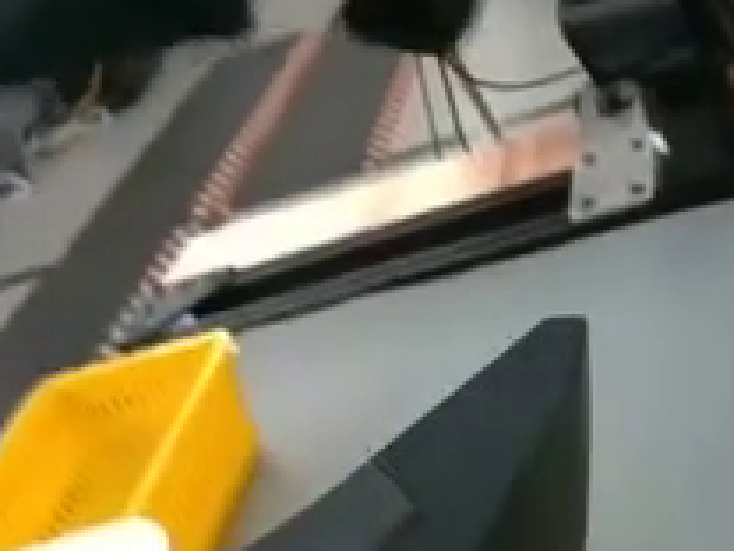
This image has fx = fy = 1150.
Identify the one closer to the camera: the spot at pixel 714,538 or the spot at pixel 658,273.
The spot at pixel 714,538 is in front.

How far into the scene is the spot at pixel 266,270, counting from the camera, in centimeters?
Around 75.9 cm.

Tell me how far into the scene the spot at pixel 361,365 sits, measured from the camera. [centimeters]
Around 63.3 cm.

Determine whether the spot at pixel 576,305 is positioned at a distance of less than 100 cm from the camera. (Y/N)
Y

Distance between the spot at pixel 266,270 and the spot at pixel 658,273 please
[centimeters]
Around 27.9 cm, point to point.

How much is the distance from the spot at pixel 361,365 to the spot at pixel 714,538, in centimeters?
My estimate is 25.3 cm.

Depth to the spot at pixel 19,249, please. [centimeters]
I'd say 352.4 cm.

